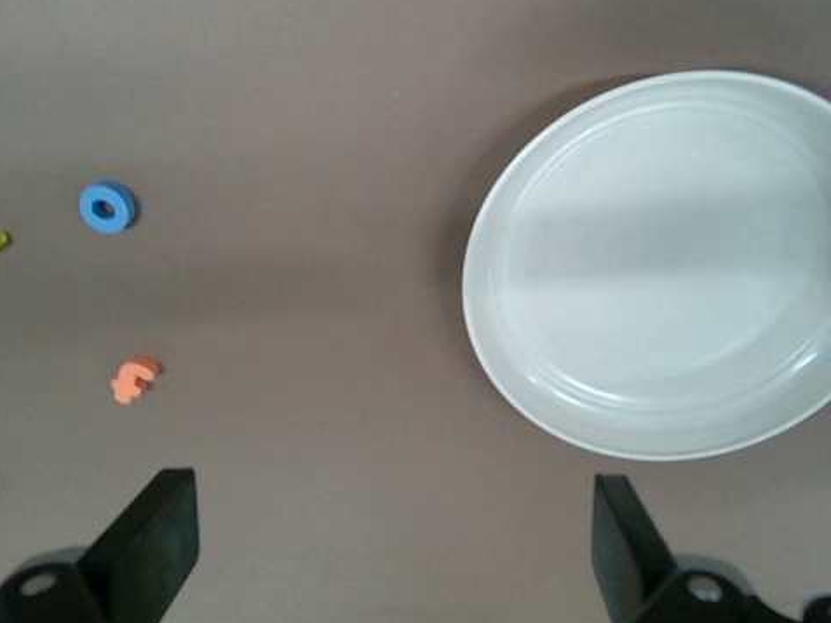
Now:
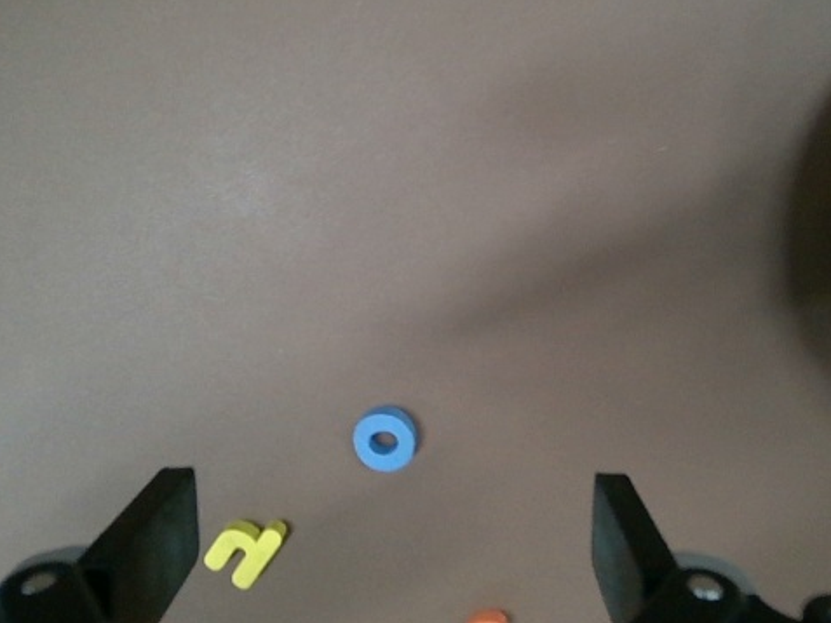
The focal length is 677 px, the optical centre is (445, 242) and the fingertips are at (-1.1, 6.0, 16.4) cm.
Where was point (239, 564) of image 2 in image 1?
out of view
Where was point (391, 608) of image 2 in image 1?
[72, 329]
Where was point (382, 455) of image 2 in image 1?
[100, 218]
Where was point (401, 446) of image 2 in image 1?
[116, 218]
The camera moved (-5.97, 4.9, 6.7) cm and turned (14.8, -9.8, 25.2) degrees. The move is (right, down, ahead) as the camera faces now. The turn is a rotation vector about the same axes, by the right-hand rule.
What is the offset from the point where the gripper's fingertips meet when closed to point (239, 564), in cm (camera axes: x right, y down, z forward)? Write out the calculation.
Match in image 1: out of view, so can't triangulate
Estimated depth ≈ 29.4 cm
Right of the camera ≈ -9.0 cm
Down from the camera ≈ 14.2 cm
From the fingertips = (right, down, depth) - fingertips = (-9.0, 14.2, 29.4) - (-1.1, 6.0, 16.4) = (-7.9, 8.2, 13.0) cm
Is that point where the fingertips would close? no
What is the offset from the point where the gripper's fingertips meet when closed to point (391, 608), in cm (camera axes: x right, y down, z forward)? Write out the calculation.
Match in image 1: (72, 329)
Lens distortion: small
Corrected for the turn = (72, 329) rotated by (-14.8, 9.8, -25.2) degrees = (291, 633)
Parallax in x = 291 - 391 = -100 px
Pixels from centre = 291 - 445 = -154 px
Depth = (focal length × move right - pixels from centre × move ahead) / parallax = (677 × (-5.97) - (-154) × 6.7) / (-100) = (-4041.69 - (-1031.8)) / (-100) = -3009.89 / (-100) = 30.1 cm
Right of the camera = (x - centre x) × depth / focal length = (391 - 445) × 30.1 / 677 = -2.4 cm
Down from the camera = (y - centre y) × depth / focal length = (608 - 242) × 30.1 / 677 = 16.3 cm
From the fingertips = (right, down, depth) - fingertips = (-2.4, 16.3, 30.1) - (-1.1, 6.0, 16.4) = (-1.3, 10.3, 13.7) cm
Is that point where the fingertips would close? no
